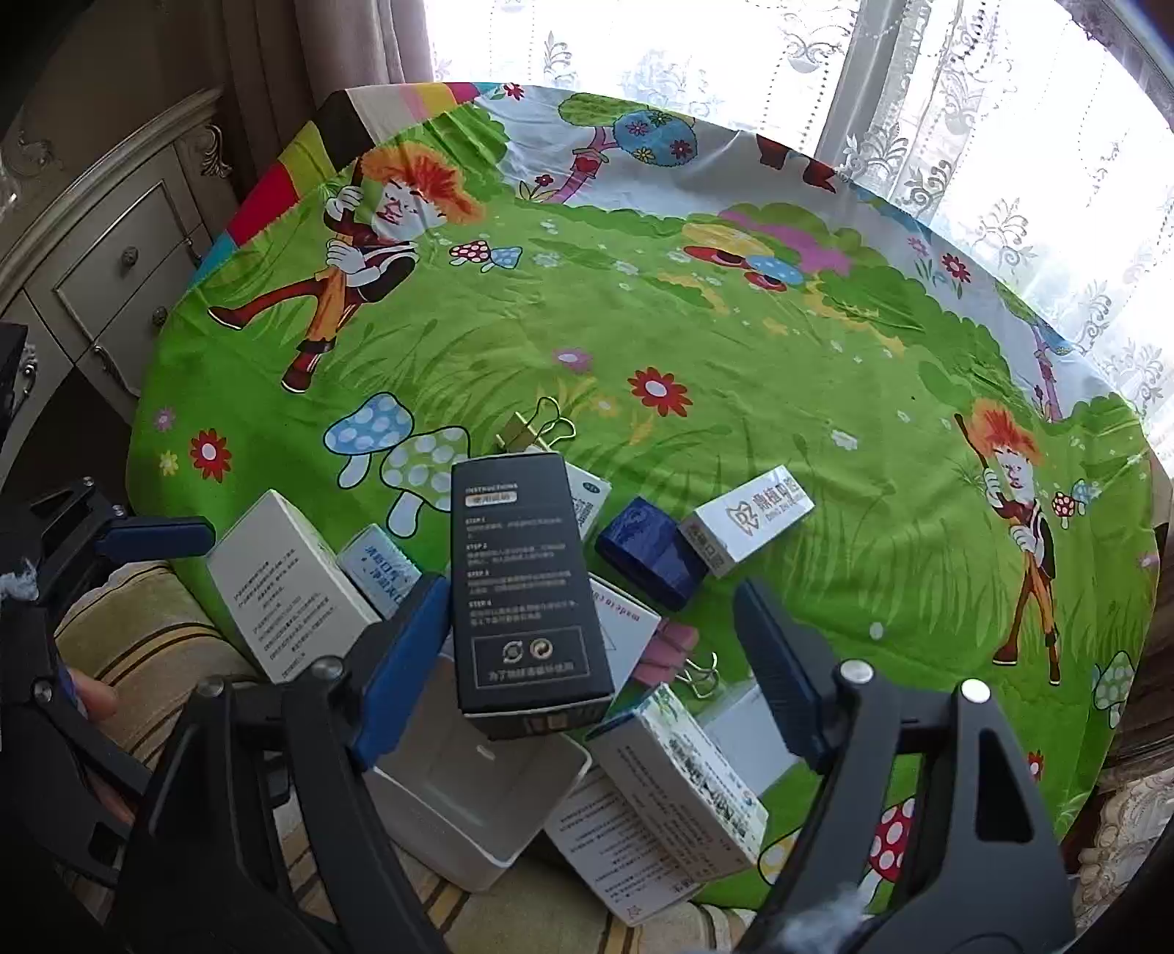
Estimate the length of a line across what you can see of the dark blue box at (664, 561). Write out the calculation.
Real span ≈ 4.9 cm
Opposite edges: (613, 519), (697, 588)
Apparent span = sqrt((697 - 613)^2 + (588 - 519)^2) = 109 px
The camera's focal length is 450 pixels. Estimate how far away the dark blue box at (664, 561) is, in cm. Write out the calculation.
Depth = focal length * real span / apparent span = 450 * 4.9 / 109 = 20.2 cm
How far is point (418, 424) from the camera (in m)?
0.25
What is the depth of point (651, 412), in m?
0.27
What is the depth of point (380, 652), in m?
0.08
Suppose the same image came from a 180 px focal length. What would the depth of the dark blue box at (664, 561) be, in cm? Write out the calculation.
Depth = focal length * real span / apparent span = 180 * 4.9 / 109 = 8.1 cm
